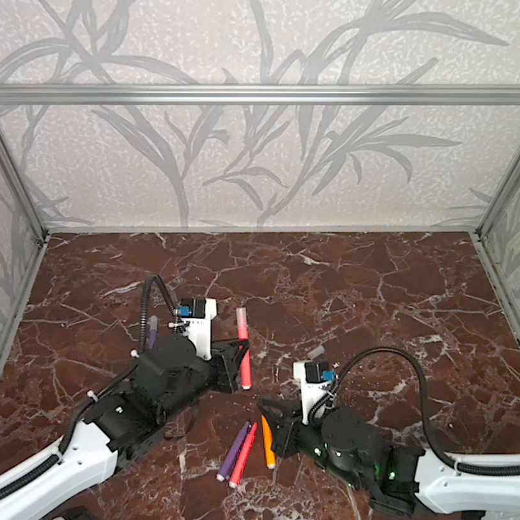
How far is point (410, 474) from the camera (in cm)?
59.9
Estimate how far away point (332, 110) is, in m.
1.024
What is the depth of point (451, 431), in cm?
90.0
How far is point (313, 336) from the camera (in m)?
1.039
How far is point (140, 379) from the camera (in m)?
0.589
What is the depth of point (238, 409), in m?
0.930
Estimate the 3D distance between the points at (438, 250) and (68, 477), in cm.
102.1
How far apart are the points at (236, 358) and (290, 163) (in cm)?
56.9
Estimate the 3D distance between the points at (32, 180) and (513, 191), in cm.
117.6
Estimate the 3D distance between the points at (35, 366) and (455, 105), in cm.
106.2
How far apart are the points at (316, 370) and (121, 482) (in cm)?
42.8
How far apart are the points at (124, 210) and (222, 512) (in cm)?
76.2
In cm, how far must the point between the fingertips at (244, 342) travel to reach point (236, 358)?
3.7
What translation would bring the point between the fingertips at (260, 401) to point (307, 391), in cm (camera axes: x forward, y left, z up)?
-7.8, -6.8, 3.6
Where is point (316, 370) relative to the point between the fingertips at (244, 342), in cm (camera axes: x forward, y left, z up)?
-8.2, -10.7, -2.9
